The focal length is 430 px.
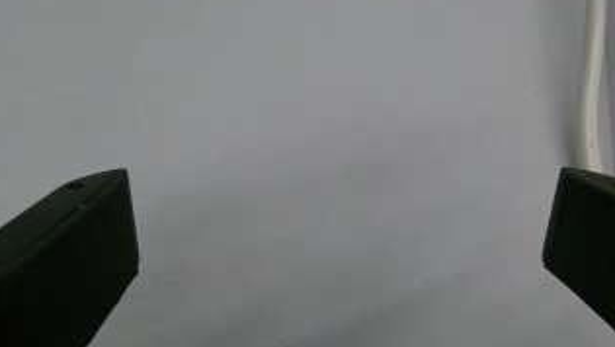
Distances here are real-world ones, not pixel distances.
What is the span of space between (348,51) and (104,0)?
11.5 centimetres

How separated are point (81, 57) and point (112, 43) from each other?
14 mm

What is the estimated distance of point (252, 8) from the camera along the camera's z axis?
7.88 inches

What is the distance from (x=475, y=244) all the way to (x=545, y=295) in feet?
0.09

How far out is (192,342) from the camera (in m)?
0.12

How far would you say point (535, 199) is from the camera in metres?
0.15

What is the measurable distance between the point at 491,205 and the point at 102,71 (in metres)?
0.16

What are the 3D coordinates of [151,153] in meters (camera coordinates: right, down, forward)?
(-0.057, -0.007, 0.155)

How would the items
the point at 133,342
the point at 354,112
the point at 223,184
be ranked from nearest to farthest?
1. the point at 133,342
2. the point at 223,184
3. the point at 354,112

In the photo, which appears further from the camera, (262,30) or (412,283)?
(262,30)

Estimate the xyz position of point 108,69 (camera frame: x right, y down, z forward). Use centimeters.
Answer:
(-8.2, -4.3, 17.5)

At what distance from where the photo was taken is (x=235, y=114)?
0.546ft

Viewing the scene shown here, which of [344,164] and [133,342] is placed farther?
[344,164]

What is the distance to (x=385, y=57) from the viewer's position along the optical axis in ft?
0.62

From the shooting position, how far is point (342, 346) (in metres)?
0.12

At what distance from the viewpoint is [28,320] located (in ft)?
0.20

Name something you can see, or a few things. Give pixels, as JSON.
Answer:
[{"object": "cable", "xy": [588, 63]}]

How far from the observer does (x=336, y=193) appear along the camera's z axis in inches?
5.91
